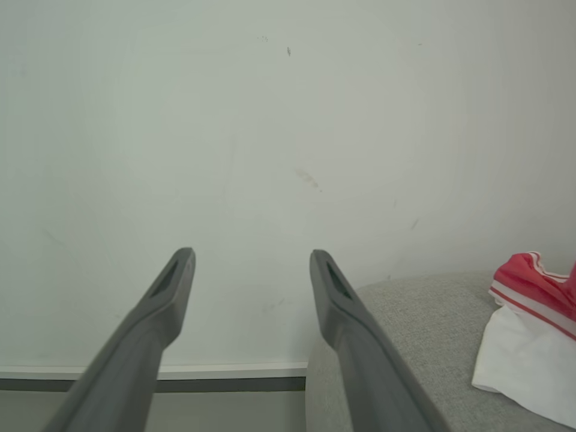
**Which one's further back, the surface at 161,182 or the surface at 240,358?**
surface at 240,358

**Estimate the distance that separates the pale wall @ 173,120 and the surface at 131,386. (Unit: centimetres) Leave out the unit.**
39.7

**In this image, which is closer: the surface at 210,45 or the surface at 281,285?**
surface at 210,45

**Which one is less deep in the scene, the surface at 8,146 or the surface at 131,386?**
surface at 131,386

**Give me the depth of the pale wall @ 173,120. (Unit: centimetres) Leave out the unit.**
39.5

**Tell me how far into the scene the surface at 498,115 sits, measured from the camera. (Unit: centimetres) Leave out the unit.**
42.5

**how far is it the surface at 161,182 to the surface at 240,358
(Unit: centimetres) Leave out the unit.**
37.1

